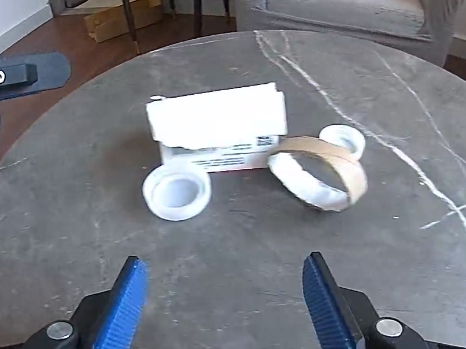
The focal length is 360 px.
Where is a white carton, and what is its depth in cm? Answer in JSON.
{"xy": [232, 129], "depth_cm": 19.3}
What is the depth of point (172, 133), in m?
0.195
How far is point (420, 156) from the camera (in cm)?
22.8
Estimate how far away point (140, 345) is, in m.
0.153
